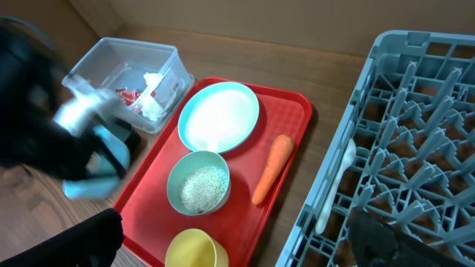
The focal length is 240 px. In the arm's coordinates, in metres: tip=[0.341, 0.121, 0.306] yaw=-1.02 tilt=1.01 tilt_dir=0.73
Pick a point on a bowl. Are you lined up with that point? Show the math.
Bowl: pixel (195, 251)
Going straight down, the gripper lands at: (293, 265)
Offset right in the picture ≈ -0.138 m
Offset up in the picture ≈ 0.019 m
Picture right, in the arm's axes = (cos(yaw), sin(yaw)) = (cos(-1.02), sin(-1.02)) = (0.523, -0.852)
Picture up, in the arm's axes = (-sin(yaw), cos(yaw)) = (0.852, 0.523)
Move = offset right × picture right + offset up × picture up = -0.138 × (0.523, -0.852) + 0.019 × (0.852, 0.523) = (-0.056, 0.128) m
New position = tip + move = (0.341, 0.121) + (-0.056, 0.128) = (0.285, 0.249) m
Length of the move = √((-0.056)² + 0.128²) = 0.140 m
Lined up (within 0.02 m)? 0.140 ≥ 0.02, so no
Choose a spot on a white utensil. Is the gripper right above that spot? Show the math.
White utensil: pixel (350, 151)
Going straight down, the gripper lands at: (293, 265)
Offset right in the picture ≈ 0.108 m
Offset up in the picture ≈ 0.152 m
Picture right, in the arm's axes = (cos(yaw), sin(yaw)) = (cos(-1.02), sin(-1.02)) = (0.523, -0.852)
Picture up, in the arm's axes = (-sin(yaw), cos(yaw)) = (0.852, 0.523)
Move = offset right × picture right + offset up × picture up = 0.108 × (0.523, -0.852) + 0.152 × (0.852, 0.523) = (0.186, -0.013) m
New position = tip + move = (0.341, 0.121) + (0.186, -0.013) = (0.527, 0.108) m
Length of the move = √(0.186² + (-0.013)²) = 0.186 m
Lined up (within 0.02 m)? 0.186 ≥ 0.02, so no
